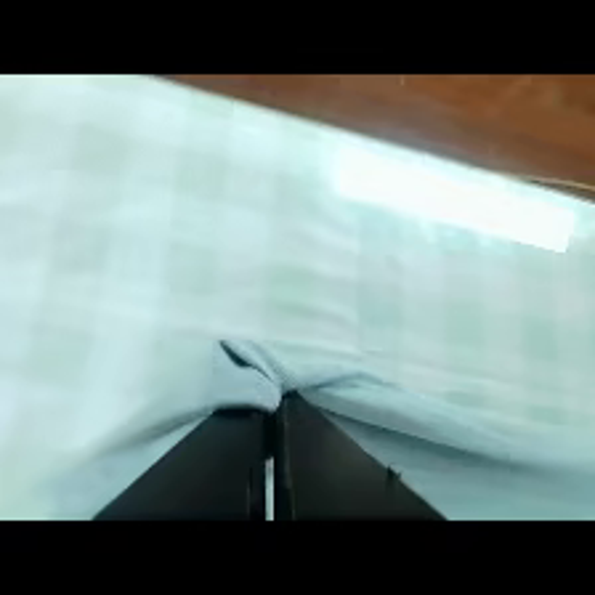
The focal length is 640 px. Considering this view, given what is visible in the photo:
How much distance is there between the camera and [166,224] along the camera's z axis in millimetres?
467

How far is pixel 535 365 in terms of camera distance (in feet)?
1.804

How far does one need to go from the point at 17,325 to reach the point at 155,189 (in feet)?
0.461

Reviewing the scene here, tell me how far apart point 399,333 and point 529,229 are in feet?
0.575

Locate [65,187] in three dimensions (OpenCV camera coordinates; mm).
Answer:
(-150, -85, 451)

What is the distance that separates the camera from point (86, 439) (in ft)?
1.317

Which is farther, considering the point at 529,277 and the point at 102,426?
the point at 529,277

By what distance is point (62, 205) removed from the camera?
1.463ft

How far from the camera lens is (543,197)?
60.0 cm

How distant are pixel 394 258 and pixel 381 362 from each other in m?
0.089

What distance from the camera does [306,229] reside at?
0.507 meters

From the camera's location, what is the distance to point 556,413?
1.777ft

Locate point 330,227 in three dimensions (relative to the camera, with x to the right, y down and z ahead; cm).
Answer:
(4.3, -6.5, 51.5)

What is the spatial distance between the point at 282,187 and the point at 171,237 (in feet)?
0.341

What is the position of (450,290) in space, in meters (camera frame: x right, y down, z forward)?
(0.146, -0.014, 0.538)

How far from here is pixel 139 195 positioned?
0.468 m

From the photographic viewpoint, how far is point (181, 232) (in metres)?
0.470

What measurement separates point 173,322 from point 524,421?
0.298 meters

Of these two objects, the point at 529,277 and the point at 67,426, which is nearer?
the point at 67,426

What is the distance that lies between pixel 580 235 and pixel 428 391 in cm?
23.5
